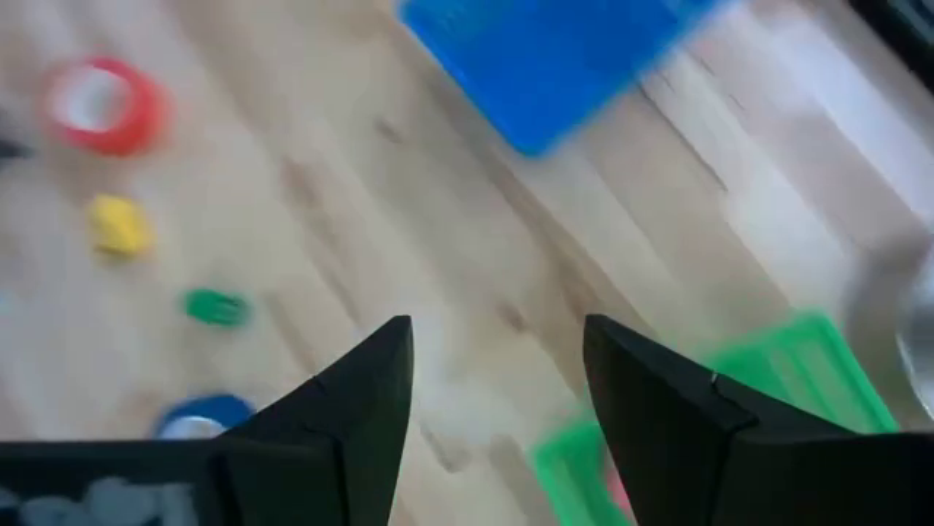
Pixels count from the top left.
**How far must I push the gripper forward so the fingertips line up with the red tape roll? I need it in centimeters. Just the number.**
25.3

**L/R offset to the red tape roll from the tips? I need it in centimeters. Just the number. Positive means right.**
-26.6

